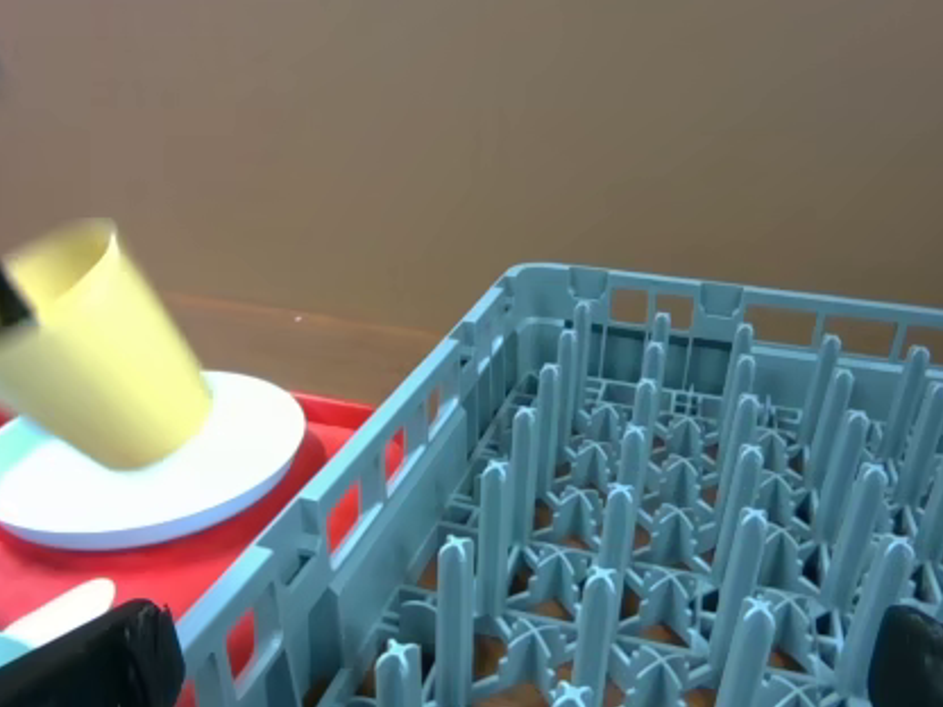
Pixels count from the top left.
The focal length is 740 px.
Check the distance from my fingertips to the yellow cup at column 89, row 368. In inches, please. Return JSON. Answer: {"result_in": 9.5}
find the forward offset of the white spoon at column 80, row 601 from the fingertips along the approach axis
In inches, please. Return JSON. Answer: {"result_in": 7.1}
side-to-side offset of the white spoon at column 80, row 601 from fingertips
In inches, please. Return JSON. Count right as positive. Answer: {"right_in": -7.8}
